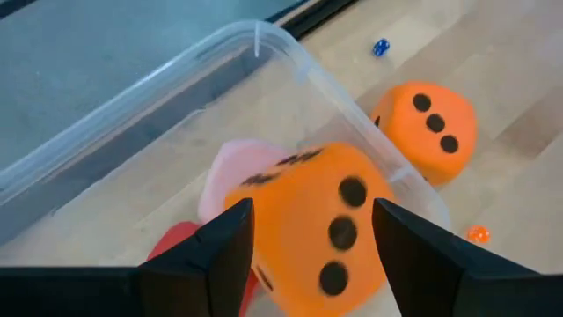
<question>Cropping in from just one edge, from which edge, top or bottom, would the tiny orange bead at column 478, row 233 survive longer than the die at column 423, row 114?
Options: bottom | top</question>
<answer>top</answer>
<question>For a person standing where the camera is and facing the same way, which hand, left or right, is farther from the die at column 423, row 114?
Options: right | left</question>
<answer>left</answer>
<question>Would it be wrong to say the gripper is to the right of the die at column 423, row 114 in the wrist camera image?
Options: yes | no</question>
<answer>yes</answer>
